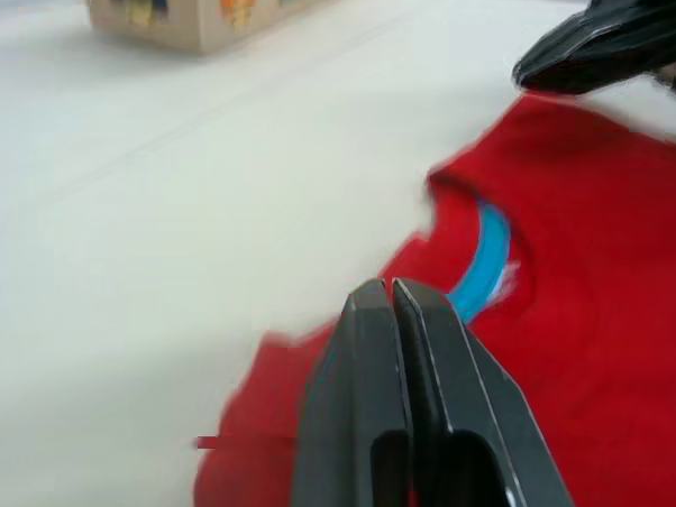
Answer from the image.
### For this image, determine the depth of the spot at pixel column 465, row 412.
It's about 2.3 inches away.

### how far is the spot at pixel column 466, row 241 from the spot at pixel column 489, row 150 in real life
Close to 2.8 inches.

### I need the actual distance from the spot at pixel column 465, row 412 to the spot at pixel column 129, row 156, not the on-screen one.
My estimate is 9.0 inches.

### The spot at pixel column 513, row 241 is how far from the camera?
Estimated at 6.2 inches.

### Along the viewing direction, how far away is the spot at pixel column 610, row 37?
It's 7.0 inches away.

### Work out how far the spot at pixel column 489, row 150 is from the camera's viewpoint.
It's roughly 8.2 inches from the lens.

### Distance of the spot at pixel column 466, row 241 from the lens?
I'd estimate 6.3 inches.

### How far off is the spot at pixel column 486, row 197 from the spot at pixel column 513, row 241?
Somewhere around 1.1 inches.

